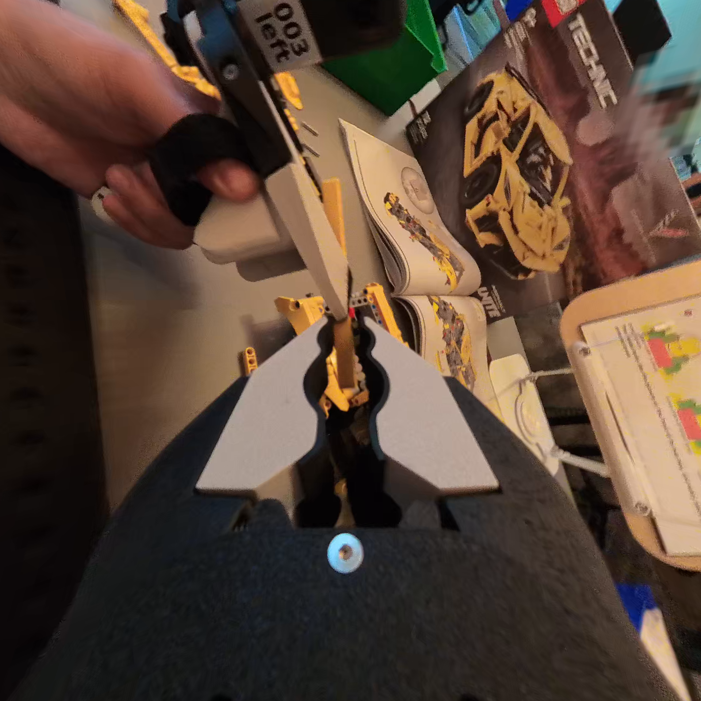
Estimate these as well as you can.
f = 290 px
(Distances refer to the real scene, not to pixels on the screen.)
* **spatial distance the spot at pixel 166,329 to the spot at pixel 165,33:** 6.5in
* **deeper of the spot at pixel 340,463 and the spot at pixel 165,33:** the spot at pixel 340,463
* **camera range to the spot at pixel 609,361:** 14.7in
